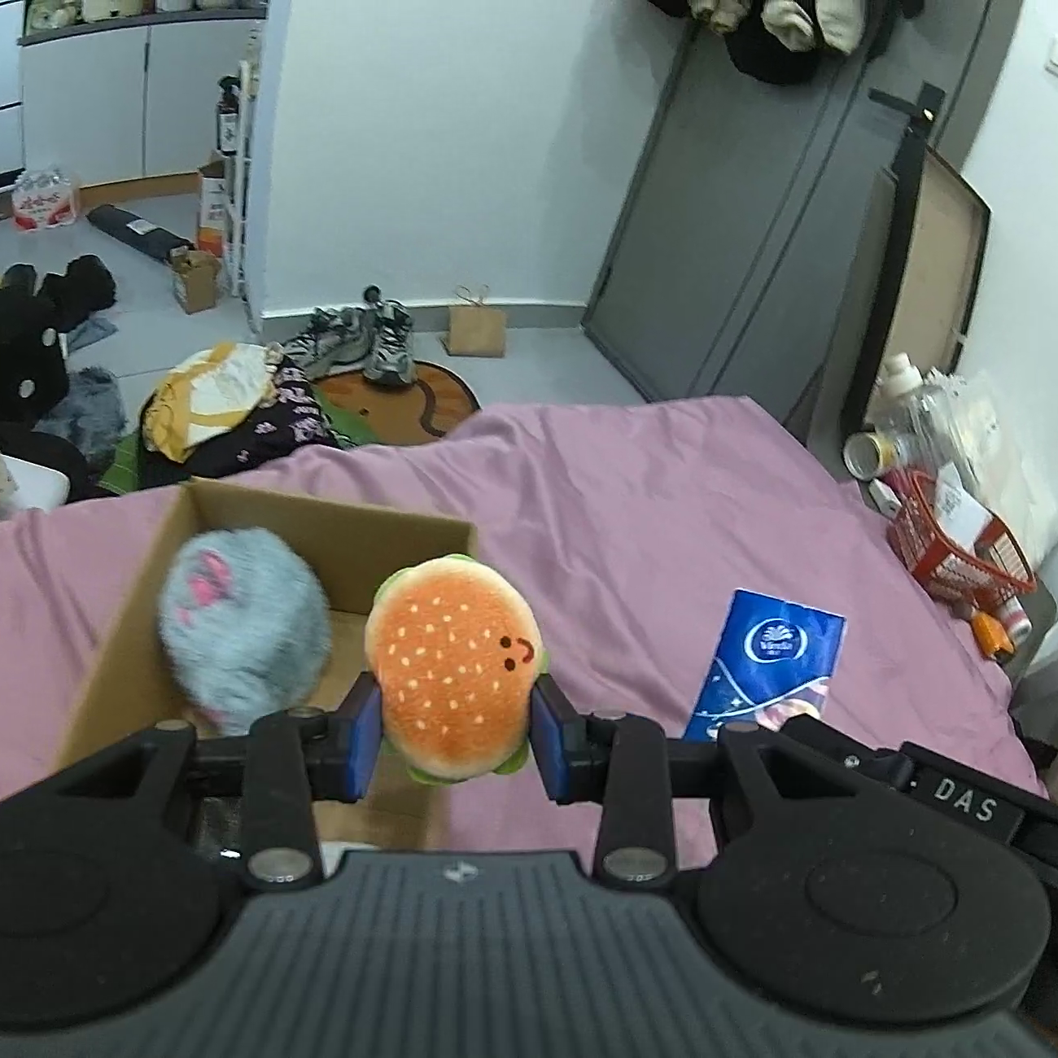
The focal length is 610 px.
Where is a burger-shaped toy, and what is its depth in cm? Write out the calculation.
Position in the image: (453, 640)
Edge pixels: (433, 559), (481, 774)
Size in the image = √((481 - 433)² + (774 - 559)²) = 220 px
Actual size ≈ 5.5 cm
Distance from the camera = focal length × actual size / size in the image = 610 × 5.5 / 220 = 15.2 cm
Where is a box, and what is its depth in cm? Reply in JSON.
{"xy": [195, 269], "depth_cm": 125.8}
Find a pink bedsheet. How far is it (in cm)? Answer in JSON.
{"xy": [625, 519], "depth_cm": 46.8}
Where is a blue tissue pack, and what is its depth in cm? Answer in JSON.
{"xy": [774, 659], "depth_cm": 20.8}
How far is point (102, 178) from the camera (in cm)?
165.5
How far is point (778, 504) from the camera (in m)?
0.518
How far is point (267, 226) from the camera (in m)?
1.102
